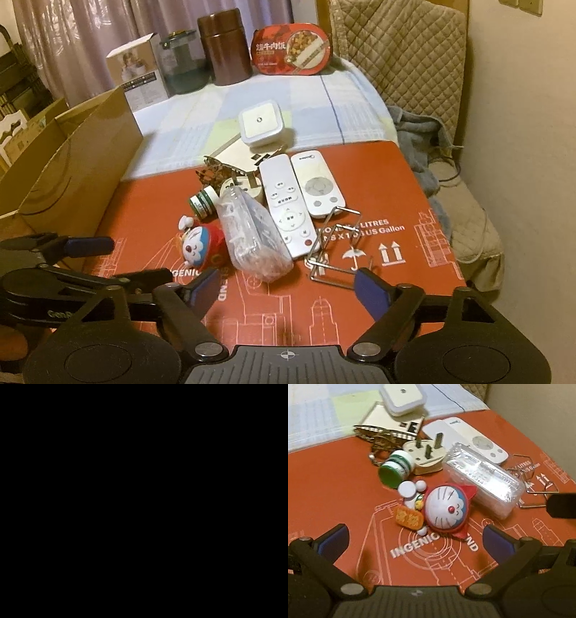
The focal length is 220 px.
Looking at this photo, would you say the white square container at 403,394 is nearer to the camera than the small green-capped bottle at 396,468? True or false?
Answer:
false
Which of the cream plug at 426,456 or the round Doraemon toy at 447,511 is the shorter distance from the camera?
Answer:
the round Doraemon toy
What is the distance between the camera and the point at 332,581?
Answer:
approx. 65 mm
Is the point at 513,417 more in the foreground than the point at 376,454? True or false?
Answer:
false
